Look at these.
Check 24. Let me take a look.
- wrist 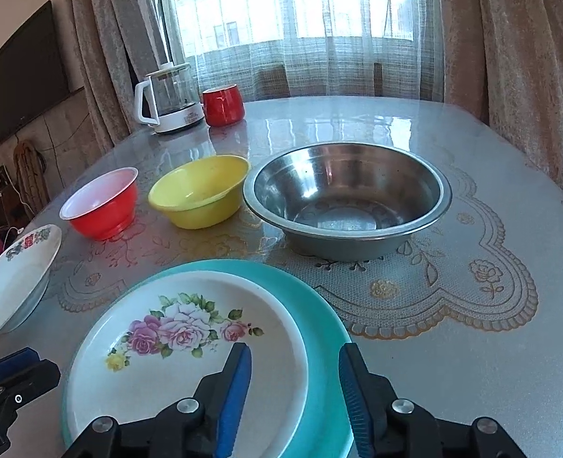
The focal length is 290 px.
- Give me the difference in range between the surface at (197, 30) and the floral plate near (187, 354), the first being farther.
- 0.773 metres
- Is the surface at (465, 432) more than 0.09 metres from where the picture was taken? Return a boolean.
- False
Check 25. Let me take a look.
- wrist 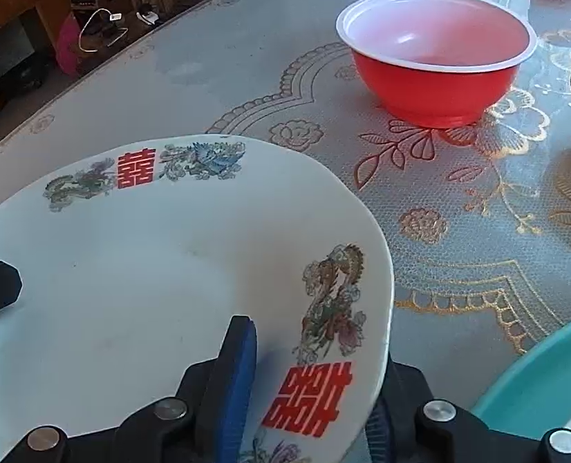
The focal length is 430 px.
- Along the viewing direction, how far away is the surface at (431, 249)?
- 0.180 metres
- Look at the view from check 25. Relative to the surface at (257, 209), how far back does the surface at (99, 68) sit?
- 0.219 metres
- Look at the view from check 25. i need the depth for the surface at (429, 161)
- 0.214 metres
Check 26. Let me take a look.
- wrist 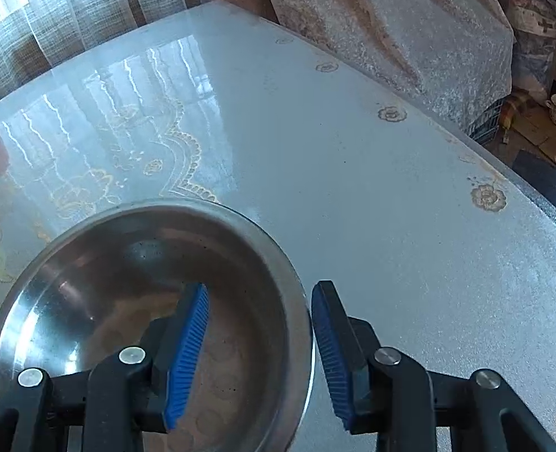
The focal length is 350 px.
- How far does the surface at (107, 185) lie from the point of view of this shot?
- 0.294 metres
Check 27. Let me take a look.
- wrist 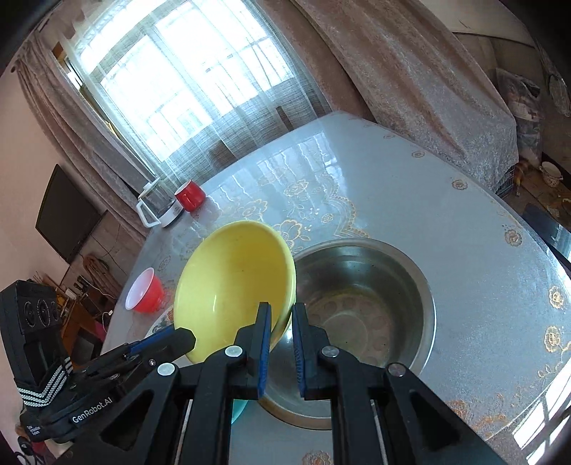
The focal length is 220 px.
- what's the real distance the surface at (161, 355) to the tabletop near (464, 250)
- 0.299 metres
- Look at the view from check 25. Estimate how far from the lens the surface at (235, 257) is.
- 0.156 metres
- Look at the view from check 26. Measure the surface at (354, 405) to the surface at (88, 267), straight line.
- 0.162 metres
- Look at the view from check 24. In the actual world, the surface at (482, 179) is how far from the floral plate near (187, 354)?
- 0.400 metres
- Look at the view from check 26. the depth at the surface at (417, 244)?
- 0.202 metres
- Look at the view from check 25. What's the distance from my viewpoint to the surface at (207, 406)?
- 0.080 metres
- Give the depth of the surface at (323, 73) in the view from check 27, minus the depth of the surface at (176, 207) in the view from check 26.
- 0.523 metres
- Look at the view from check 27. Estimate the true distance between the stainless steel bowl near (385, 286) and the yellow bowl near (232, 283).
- 0.141 metres
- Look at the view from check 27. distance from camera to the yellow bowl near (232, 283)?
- 0.190 metres
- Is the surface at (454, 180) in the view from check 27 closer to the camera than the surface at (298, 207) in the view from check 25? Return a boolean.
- False
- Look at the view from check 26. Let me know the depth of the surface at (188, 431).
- 0.149 metres
